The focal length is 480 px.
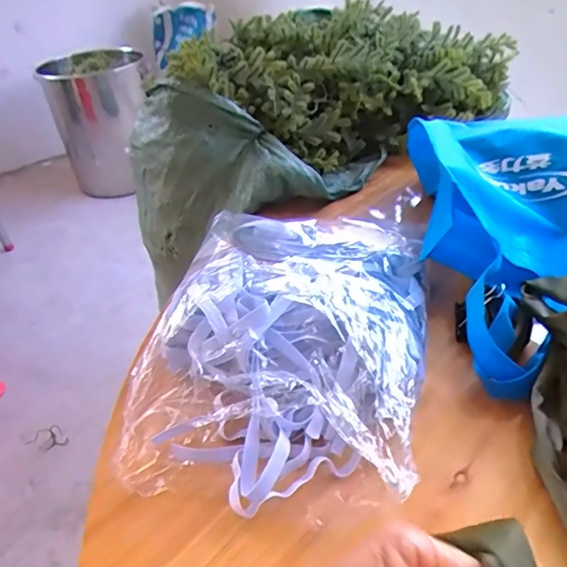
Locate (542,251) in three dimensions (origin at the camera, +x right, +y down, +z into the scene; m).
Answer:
(0.280, -0.035, 0.522)

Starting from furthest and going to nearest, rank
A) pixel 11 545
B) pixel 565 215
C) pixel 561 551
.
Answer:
pixel 11 545 > pixel 565 215 > pixel 561 551

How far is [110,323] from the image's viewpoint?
70.17 inches

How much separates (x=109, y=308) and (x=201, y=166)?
1192mm

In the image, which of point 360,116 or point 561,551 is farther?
point 360,116

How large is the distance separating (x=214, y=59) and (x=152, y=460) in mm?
574

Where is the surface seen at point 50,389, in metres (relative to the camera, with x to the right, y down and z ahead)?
(-0.670, 0.304, 1.385)

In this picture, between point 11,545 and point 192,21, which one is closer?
point 11,545

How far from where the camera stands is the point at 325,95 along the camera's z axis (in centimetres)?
75.9

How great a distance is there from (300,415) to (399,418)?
0.280 feet

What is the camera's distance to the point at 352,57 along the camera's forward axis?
2.453ft

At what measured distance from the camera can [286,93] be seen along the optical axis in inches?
27.66

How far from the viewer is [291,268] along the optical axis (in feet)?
1.477

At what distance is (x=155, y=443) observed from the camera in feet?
1.333

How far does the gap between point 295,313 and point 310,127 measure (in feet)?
1.317

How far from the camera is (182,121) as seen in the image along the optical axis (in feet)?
2.299

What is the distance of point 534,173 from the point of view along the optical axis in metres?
0.590

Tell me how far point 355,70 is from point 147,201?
391 millimetres

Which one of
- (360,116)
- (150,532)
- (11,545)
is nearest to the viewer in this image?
(150,532)

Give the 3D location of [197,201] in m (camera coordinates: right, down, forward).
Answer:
(-0.129, -0.124, 0.722)

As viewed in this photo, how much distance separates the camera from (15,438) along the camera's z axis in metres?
1.330

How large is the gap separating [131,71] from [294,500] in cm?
211.3

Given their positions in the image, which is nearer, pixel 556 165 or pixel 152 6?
pixel 556 165
